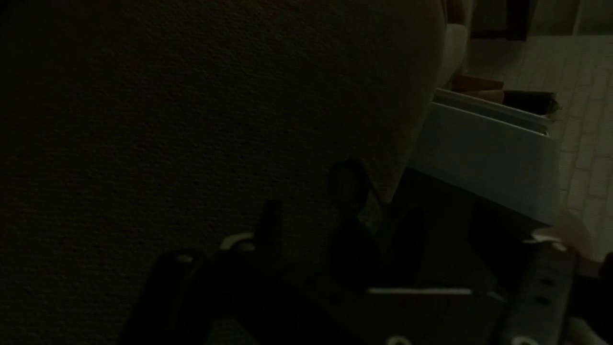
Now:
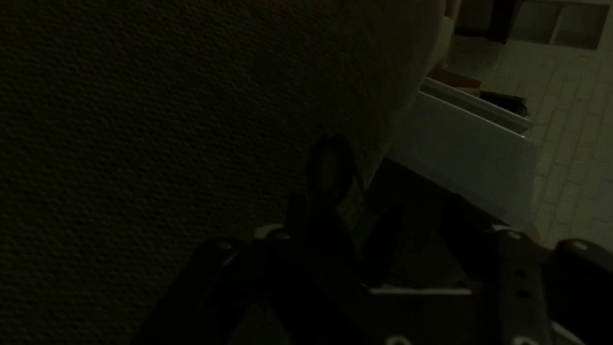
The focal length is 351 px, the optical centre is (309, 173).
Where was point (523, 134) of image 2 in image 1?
[546, 132]
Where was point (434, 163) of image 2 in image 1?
[458, 170]
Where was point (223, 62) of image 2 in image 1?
[255, 105]
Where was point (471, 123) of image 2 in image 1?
[490, 128]
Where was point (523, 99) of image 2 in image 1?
[552, 94]
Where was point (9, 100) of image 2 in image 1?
[96, 157]
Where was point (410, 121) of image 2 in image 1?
[430, 132]
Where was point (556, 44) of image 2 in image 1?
[580, 34]
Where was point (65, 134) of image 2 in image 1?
[139, 179]
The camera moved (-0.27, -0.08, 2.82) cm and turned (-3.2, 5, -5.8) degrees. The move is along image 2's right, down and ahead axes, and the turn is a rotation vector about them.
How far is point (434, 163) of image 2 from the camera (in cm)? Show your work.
Match in image 1: (458, 170)
Lens distortion: small
Corrected for the turn = (458, 170) rotated by (3.2, -5, 5.8) degrees = (424, 164)
Disparity in x = 424 - 434 = -10 px
Pixels from centre = 424 - 309 = 115 px
Depth = (focal length · move right - pixels from centre · move ahead) / disparity = (351 · (-0.27) - 115 · 2.82) / (-10) = (-94.77 - 324.3) / (-10) = -419.07 / (-10) = 41.9 cm
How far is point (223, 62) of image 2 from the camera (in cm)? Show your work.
Match in image 1: (255, 105)
Lens distortion: small
Corrected for the turn = (255, 105) rotated by (3.2, -5, 5.8) degrees = (231, 76)
Disparity in y = 76 - 62 = 14 px
Pixels from centre = 76 - 173 = -97 px
Depth = (focal length · move down - pixels from centre · move ahead) / disparity = (351 · (-0.08) - (-97) · 2.82) / 14 = (-28.08 - (-273.54)) / 14 = 245.46 / 14 = 17.5 cm
